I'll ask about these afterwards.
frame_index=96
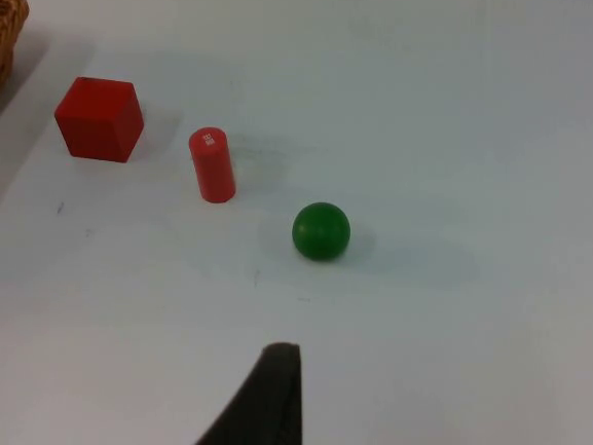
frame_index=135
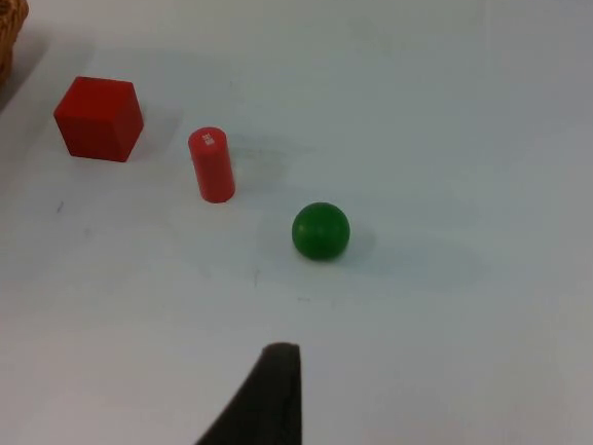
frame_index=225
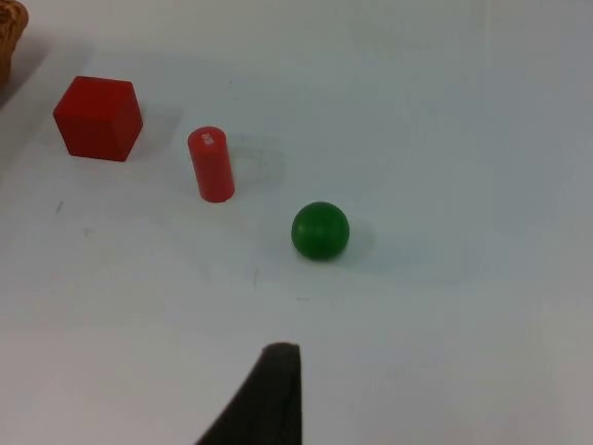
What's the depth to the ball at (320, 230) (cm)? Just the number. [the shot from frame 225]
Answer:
45.1
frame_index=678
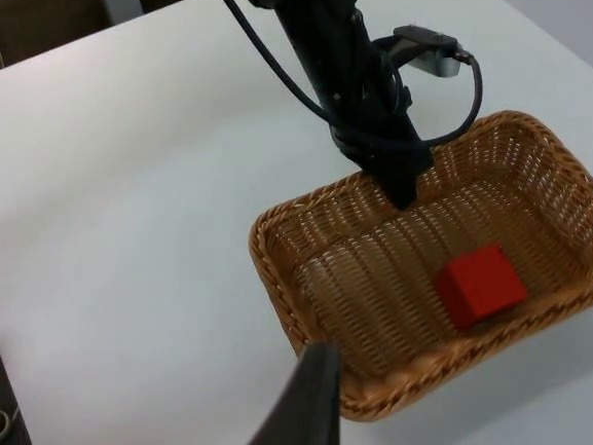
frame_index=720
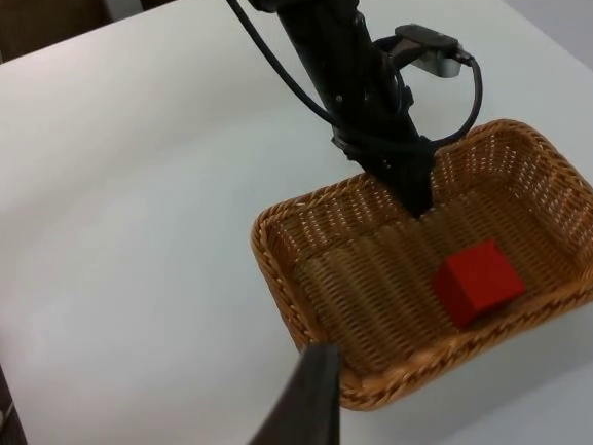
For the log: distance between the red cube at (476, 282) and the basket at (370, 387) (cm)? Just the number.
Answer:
12.0
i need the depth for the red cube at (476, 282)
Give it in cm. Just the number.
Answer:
50.4
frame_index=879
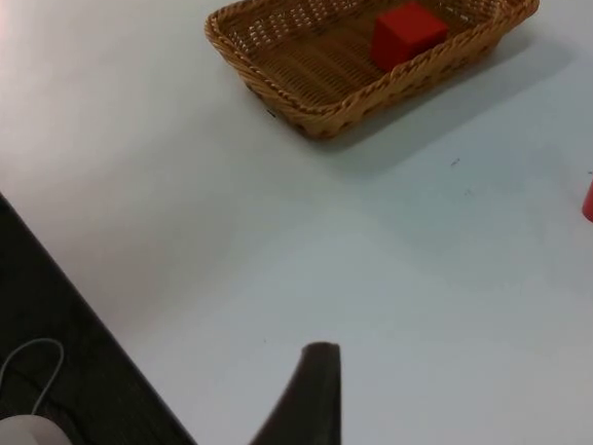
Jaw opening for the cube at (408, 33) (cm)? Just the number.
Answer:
6.7
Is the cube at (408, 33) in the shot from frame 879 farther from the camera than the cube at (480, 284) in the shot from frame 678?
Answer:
Yes.
